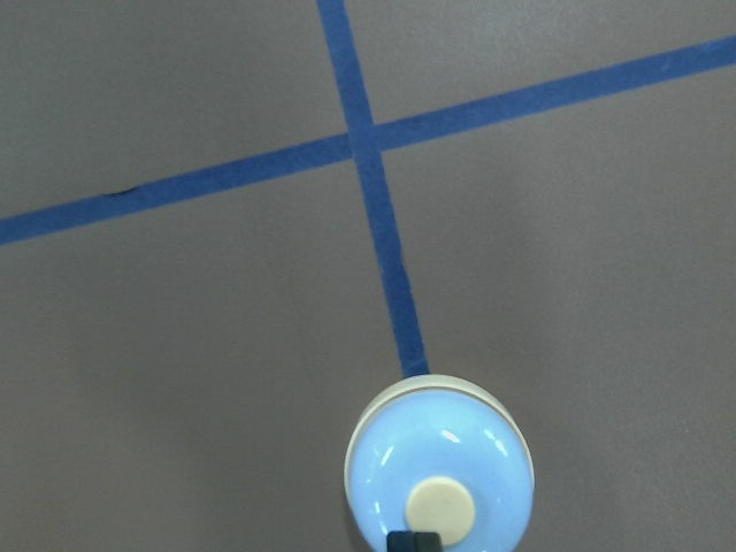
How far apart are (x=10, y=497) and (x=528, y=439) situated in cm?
21.1

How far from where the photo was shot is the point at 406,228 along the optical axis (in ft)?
0.66

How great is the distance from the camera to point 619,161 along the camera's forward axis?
191 mm

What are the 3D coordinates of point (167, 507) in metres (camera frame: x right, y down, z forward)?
(-0.080, 0.093, 0.210)

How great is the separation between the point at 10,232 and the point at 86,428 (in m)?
0.09

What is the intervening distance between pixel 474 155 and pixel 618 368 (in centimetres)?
9.4

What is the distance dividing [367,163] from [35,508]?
7.70 inches

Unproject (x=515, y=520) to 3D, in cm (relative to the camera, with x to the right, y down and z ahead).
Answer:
(4.6, 7.7, 16.6)

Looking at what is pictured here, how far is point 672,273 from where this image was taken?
0.624 ft

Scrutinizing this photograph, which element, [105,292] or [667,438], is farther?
[105,292]

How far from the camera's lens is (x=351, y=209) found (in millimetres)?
203

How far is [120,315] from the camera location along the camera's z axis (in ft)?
0.69

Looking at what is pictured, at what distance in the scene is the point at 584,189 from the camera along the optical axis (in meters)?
0.19

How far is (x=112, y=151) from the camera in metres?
0.21

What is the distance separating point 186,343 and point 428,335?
9.5 centimetres

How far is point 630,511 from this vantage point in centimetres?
19.3

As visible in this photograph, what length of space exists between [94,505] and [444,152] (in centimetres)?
19.8

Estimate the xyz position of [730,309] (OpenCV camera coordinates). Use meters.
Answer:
(0.129, 0.013, 0.188)

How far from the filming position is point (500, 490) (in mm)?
165
